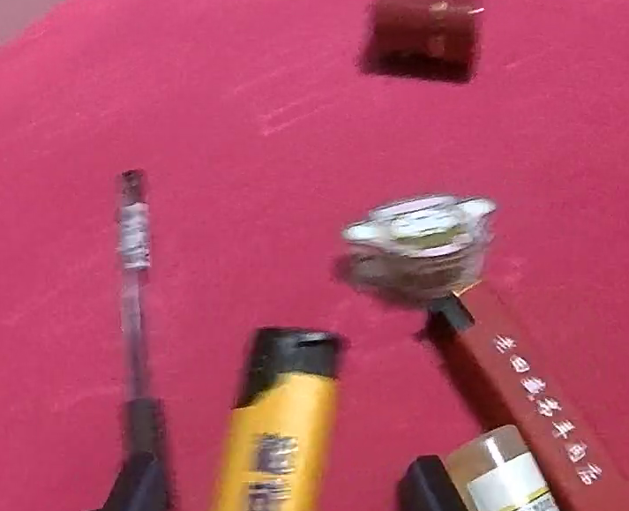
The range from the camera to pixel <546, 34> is 215 mm.
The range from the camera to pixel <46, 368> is 150 mm.
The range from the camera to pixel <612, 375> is 131 mm.
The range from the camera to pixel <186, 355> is 148 mm.
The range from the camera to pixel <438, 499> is 90 mm.
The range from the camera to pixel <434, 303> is 136 mm.
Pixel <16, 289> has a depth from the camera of 169 mm.
